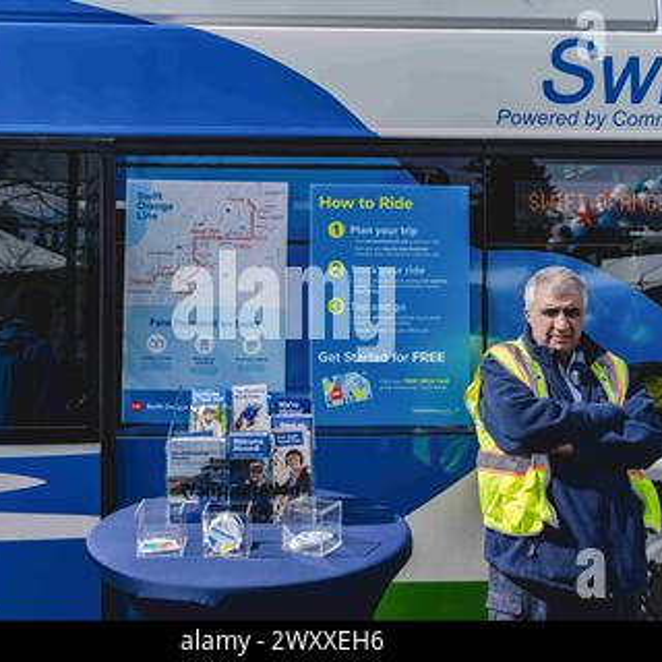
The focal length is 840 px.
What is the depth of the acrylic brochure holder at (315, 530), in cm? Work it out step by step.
Endpoints: (280, 526), (342, 526)
Physical size ≈ 20.4 cm
Apparent size = 342 - 280 = 62 px
Depth = focal length * physical size / apparent size = 840 * 20.4 / 62 = 276.4 cm
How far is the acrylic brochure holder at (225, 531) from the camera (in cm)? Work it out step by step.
Endpoints: (225, 499), (225, 557)
Physical size ≈ 18.5 cm
Apparent size = 557 - 499 = 58 px
Depth = focal length * physical size / apparent size = 840 * 18.5 / 58 = 267.9 cm
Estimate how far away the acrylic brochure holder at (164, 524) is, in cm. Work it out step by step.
Endpoints: (160, 497), (160, 556)
Physical size ≈ 19.1 cm
Apparent size = 556 - 497 = 59 px
Depth = focal length * physical size / apparent size = 840 * 19.1 / 59 = 271.9 cm
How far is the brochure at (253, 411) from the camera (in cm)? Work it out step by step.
Endpoints: (250, 384), (250, 431)
Physical size ≈ 17.2 cm
Apparent size = 431 - 384 = 47 px
Depth = focal length * physical size / apparent size = 840 * 17.2 / 47 = 307.4 cm
